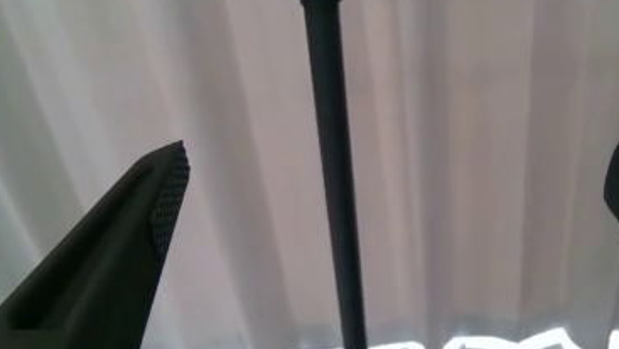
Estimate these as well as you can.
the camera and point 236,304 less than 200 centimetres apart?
Yes
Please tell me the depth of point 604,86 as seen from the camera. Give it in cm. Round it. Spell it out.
Ninety-six centimetres
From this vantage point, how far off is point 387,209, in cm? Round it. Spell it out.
One hundred sixteen centimetres
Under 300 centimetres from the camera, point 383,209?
Yes
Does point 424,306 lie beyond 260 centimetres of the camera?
No
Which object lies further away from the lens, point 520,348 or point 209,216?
Point 520,348
